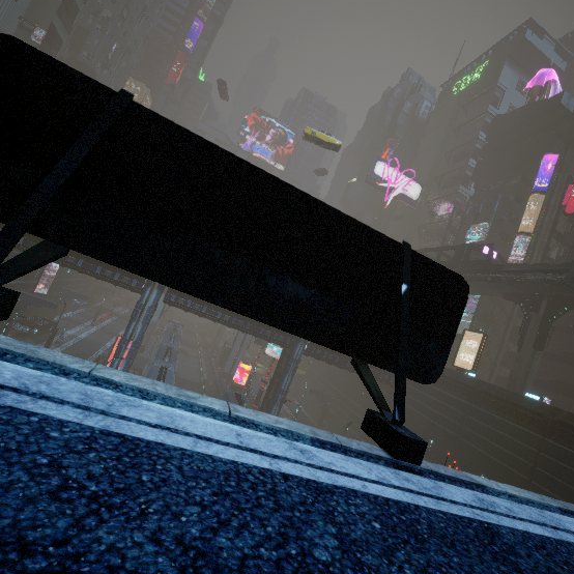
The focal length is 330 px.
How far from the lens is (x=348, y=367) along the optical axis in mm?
32878

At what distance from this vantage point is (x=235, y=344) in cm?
5262

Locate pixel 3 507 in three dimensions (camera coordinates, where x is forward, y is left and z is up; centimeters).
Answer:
(130, 107, -83)

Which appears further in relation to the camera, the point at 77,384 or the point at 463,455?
the point at 463,455

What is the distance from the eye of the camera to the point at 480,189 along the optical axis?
53038 mm

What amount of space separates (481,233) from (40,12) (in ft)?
230

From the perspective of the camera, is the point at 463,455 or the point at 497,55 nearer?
the point at 463,455

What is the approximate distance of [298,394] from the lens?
5754cm

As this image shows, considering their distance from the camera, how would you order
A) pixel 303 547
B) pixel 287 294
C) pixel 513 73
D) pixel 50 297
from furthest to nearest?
pixel 513 73
pixel 50 297
pixel 287 294
pixel 303 547

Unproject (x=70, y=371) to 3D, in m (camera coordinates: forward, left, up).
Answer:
(2.78, 1.76, -0.69)

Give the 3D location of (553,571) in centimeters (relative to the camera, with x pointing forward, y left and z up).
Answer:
(252, -207, -220)

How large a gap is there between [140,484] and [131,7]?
9178 centimetres

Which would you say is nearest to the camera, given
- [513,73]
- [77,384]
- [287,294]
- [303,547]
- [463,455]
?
[303,547]

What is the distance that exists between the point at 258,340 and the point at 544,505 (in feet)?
134

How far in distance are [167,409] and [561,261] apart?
46254 millimetres

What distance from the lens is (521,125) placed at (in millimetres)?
49483

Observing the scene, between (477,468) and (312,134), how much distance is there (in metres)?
34.0

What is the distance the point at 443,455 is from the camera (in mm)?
27464

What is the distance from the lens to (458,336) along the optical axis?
43587 mm

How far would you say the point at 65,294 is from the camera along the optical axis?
1867 inches

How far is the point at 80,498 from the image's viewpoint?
1483 millimetres

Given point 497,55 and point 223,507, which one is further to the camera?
point 497,55

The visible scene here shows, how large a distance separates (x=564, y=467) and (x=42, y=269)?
49.5 m
